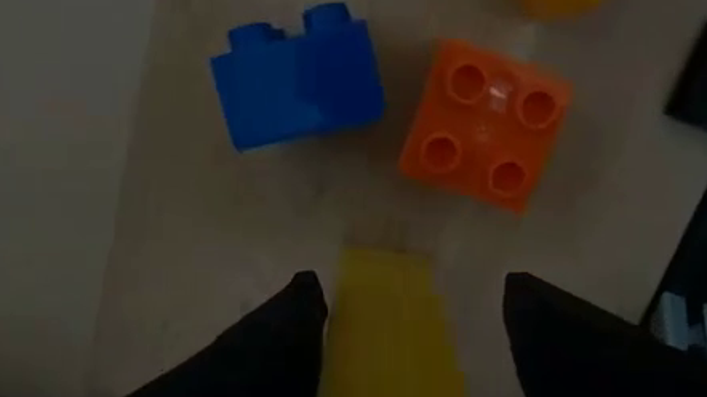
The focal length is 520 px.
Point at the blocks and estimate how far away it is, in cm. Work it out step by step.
Pixel: (298, 77)
Edges: (217, 91), (376, 58)
Size in pixels = sqrt((376 - 217)^2 + (91 - 58)^2) = 162 px
Real size ≈ 3.1 cm
Depth = focal length * real size / size in pixels = 520 * 3.1 / 162 = 10.0 cm
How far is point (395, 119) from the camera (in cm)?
13.3
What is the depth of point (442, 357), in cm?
9.1
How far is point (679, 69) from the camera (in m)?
0.13
